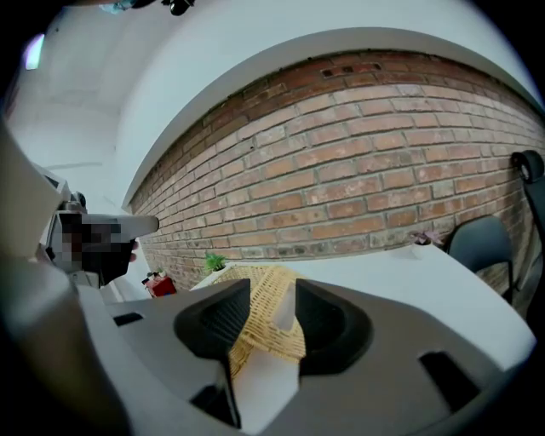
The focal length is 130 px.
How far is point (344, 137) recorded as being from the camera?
31.1 centimetres

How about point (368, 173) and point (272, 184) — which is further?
point (272, 184)

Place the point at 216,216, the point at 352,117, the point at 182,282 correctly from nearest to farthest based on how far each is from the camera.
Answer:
the point at 352,117, the point at 216,216, the point at 182,282

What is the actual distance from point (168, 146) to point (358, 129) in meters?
0.870

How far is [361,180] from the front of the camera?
12.50 inches

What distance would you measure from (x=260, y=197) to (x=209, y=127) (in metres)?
0.413

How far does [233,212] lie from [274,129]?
0.339 m

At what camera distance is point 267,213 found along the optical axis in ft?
1.465

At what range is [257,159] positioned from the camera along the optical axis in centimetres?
42.3

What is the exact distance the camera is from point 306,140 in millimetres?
352

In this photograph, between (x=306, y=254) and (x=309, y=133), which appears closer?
(x=309, y=133)

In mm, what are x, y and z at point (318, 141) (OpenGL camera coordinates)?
(137, 223, -342)

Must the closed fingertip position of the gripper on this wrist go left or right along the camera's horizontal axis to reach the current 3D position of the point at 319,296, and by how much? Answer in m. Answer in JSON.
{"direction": "right", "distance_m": 0.035}

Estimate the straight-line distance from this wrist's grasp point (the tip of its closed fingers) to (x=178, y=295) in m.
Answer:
0.069

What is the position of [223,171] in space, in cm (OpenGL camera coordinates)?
(-19.7, 18.0, -48.5)

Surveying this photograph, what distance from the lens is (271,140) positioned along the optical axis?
0.392 m

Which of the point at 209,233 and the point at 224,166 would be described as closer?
the point at 224,166

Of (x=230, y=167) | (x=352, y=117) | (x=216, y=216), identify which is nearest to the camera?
(x=352, y=117)

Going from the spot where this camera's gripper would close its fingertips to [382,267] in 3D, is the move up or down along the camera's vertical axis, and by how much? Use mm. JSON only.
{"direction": "down", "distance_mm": 80}

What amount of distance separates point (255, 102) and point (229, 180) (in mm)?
316

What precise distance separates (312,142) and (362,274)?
39.1 centimetres

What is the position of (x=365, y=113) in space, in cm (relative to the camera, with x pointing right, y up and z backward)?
(27.6, 30.3, -26.8)

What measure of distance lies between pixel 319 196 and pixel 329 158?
0.376ft

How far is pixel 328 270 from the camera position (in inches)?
13.17

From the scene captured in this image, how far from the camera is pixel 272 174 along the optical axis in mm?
412

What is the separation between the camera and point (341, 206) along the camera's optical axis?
0.353m

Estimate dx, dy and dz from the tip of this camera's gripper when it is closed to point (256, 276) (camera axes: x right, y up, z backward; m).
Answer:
(-0.032, -0.096, -0.193)
